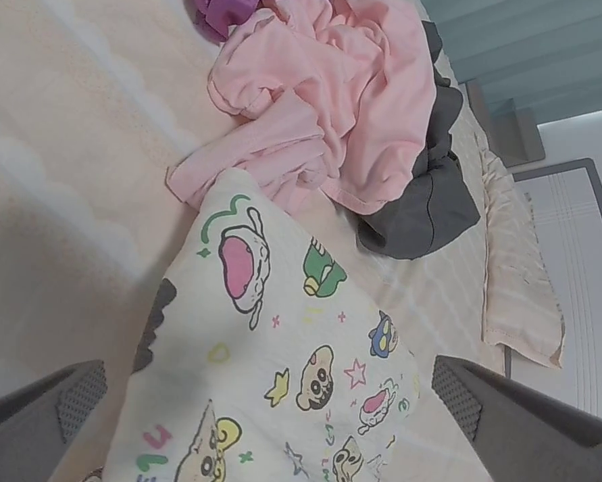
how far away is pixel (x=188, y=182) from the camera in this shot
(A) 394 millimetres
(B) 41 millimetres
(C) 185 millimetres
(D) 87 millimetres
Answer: C
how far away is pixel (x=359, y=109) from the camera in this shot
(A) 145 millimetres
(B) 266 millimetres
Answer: B
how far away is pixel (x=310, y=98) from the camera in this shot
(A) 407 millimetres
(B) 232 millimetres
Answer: B
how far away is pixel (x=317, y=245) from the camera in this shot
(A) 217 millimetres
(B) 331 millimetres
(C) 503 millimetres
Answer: A
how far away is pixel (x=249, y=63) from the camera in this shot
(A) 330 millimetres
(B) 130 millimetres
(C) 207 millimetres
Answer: C
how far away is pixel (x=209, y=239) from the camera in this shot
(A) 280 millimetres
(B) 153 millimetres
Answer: B
